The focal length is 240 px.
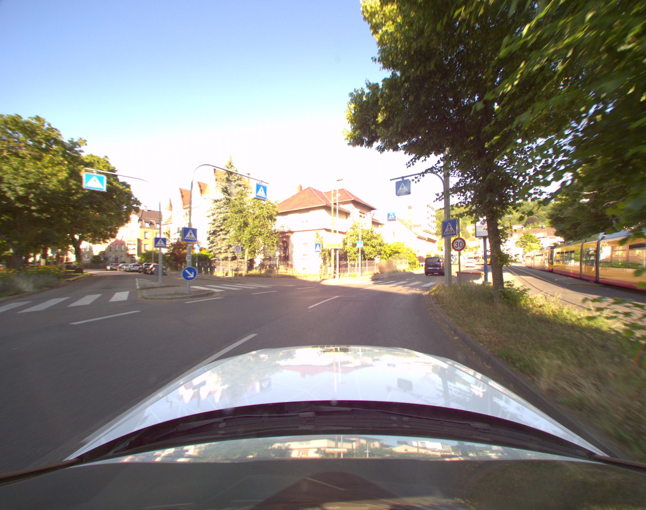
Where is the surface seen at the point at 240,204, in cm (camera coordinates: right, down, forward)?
(-845, -473, 2355)

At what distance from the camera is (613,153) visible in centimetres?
238

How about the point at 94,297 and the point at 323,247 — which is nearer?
the point at 94,297

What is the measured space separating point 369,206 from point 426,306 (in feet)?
81.5

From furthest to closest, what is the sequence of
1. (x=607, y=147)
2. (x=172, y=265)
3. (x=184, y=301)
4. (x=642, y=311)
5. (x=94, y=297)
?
(x=172, y=265) → (x=94, y=297) → (x=184, y=301) → (x=642, y=311) → (x=607, y=147)

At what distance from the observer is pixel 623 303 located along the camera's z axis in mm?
3217

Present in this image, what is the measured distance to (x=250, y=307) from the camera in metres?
8.21

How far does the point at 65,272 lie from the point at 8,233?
4178 millimetres

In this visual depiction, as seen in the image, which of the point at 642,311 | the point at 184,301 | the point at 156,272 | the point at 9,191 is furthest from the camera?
the point at 156,272

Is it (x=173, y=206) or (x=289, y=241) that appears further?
(x=173, y=206)

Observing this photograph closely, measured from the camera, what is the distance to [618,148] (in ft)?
7.93

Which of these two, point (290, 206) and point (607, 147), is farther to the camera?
point (290, 206)

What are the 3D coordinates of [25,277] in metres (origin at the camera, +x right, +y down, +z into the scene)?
(-19.18, 1.52, 15.37)

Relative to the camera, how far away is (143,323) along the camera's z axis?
242 inches

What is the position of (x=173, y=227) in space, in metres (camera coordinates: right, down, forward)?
(-36.08, -5.97, 56.58)

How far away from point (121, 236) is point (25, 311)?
75.7 metres

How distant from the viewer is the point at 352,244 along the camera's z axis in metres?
27.2

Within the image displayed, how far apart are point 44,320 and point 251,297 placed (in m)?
5.93

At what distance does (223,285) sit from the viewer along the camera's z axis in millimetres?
17607

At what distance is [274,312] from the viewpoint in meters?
7.29

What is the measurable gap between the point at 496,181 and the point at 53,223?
1032 inches

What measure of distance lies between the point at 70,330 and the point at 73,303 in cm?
616

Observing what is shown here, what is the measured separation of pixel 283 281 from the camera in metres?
19.7
